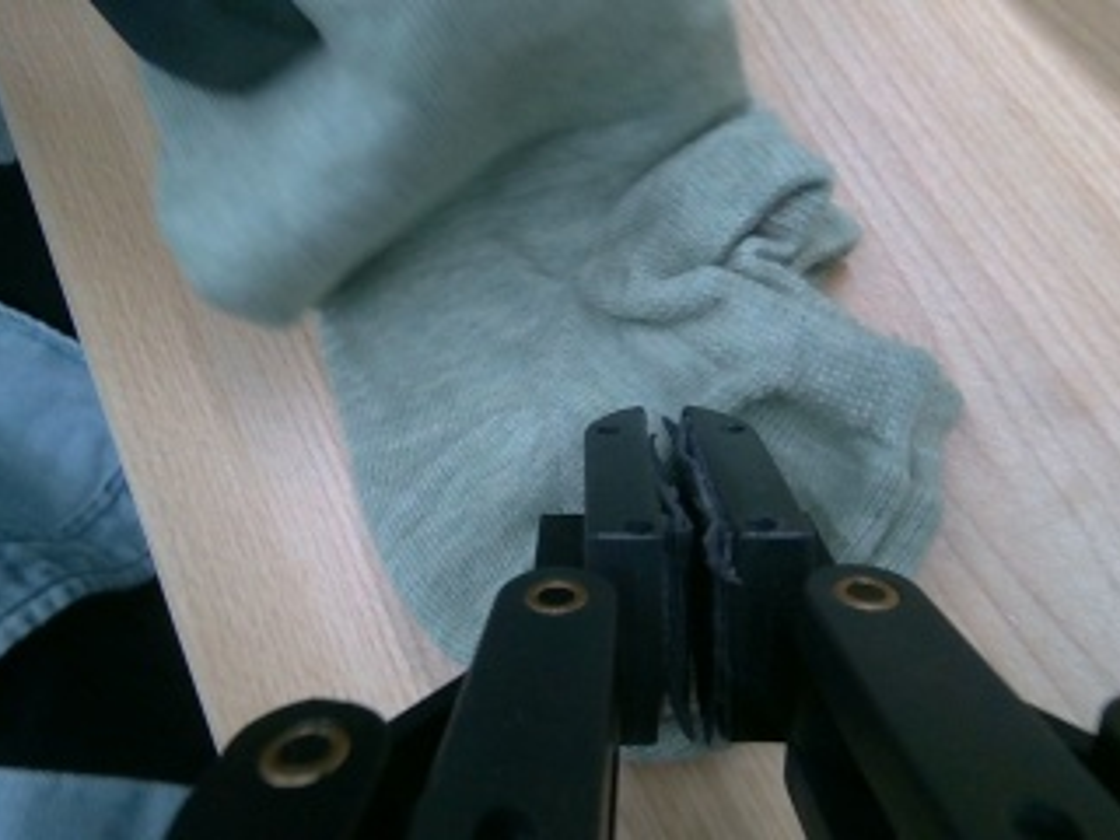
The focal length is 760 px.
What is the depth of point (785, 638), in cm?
6.6
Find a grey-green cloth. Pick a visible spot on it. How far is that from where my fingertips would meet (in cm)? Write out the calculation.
Where the fingertips would meet: pixel (657, 463), depth ≈ 11.2 cm
Grey-green cloth: pixel (509, 183), depth ≈ 11.9 cm
Forward = object depth - fingertip depth = 11.9 - 11.2 = 0.7 cm
Right of the fingertips ≈ -2.3 cm
Down from the fingertips ≈ -4.4 cm
Distance = √(forward² + right² + down²) = √(0.7² + (-2.3)² + (-4.4)²) = 5.0 cm
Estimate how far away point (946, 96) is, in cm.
12.7
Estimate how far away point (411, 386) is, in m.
0.12
